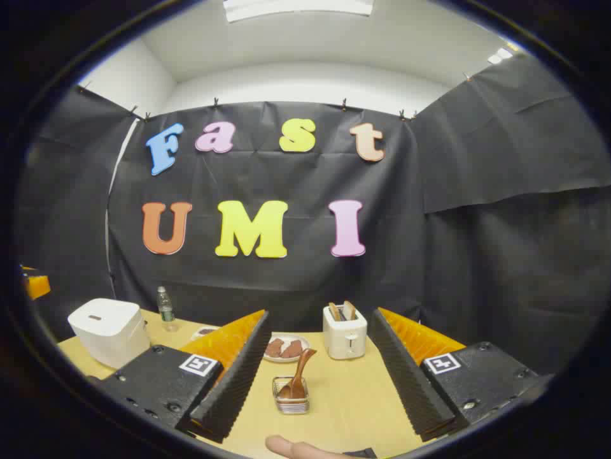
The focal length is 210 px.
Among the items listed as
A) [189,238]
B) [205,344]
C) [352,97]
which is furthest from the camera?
[352,97]

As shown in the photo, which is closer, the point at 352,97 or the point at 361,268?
the point at 361,268

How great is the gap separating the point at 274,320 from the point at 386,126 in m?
1.42

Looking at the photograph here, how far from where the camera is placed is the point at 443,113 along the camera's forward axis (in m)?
0.74

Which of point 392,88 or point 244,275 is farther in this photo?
point 392,88

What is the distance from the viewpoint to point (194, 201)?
952 millimetres

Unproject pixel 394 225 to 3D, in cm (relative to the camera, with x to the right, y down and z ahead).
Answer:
(45.4, -2.2, 98.0)

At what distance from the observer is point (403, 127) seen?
103.7 centimetres

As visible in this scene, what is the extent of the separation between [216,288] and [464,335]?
1221 mm

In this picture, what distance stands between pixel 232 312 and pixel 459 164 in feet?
4.59

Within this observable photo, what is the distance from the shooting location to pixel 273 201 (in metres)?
1.01

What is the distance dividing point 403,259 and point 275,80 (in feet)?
5.21

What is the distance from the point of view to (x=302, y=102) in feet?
3.42

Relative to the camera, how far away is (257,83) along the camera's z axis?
1052 millimetres

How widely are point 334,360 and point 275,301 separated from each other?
0.47m

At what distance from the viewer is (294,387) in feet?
1.07

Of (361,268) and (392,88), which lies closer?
(361,268)

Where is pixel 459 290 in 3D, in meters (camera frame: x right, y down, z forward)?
(0.676, 0.304, 0.677)

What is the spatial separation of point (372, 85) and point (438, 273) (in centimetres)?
156.1

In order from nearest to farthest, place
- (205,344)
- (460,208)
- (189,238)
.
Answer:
1. (205,344)
2. (460,208)
3. (189,238)

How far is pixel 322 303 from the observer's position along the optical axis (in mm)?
946

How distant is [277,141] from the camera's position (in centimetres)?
103.1

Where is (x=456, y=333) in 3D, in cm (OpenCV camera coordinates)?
(67.6, 53.1, 61.5)
